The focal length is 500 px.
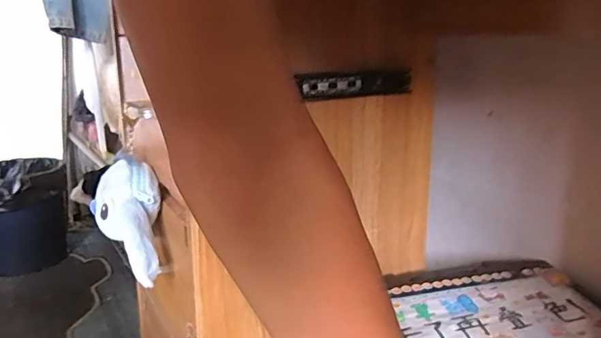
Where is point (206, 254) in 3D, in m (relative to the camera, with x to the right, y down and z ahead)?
(-0.098, 0.089, 0.522)

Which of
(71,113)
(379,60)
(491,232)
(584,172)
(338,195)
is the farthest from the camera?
(71,113)

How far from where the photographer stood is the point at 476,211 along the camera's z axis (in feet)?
2.472

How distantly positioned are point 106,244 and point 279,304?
5.379 feet

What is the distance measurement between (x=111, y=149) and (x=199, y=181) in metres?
1.136

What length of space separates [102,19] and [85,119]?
0.387m

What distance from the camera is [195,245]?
1.694 feet

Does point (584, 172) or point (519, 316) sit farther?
point (584, 172)

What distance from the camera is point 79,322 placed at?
1.183 metres

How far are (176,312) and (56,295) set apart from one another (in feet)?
2.634

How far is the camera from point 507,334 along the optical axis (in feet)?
1.678

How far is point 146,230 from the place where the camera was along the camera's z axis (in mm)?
547

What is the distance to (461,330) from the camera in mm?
526

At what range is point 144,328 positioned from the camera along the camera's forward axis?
0.821m

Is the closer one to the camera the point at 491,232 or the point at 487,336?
the point at 487,336

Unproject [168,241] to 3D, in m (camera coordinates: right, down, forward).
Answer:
(-0.157, 0.086, 0.596)

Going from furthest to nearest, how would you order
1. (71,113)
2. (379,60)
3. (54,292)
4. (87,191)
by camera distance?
1. (71,113)
2. (54,292)
3. (87,191)
4. (379,60)

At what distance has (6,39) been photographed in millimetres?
1608

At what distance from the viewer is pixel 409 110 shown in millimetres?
624

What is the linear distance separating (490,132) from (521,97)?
68mm

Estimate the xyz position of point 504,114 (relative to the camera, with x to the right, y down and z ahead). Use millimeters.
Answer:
(291, -77, 715)

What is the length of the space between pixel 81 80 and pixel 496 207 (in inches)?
55.04

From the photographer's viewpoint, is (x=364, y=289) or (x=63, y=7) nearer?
(x=364, y=289)
